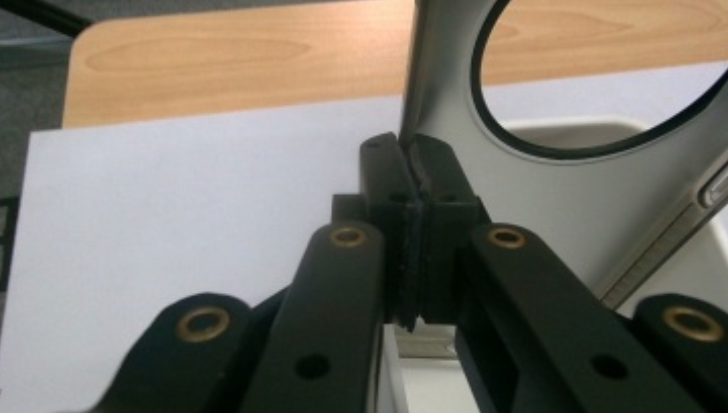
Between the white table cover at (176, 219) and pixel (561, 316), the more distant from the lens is the white table cover at (176, 219).
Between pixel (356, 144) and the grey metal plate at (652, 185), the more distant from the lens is pixel (356, 144).
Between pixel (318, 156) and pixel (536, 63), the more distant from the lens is pixel (536, 63).
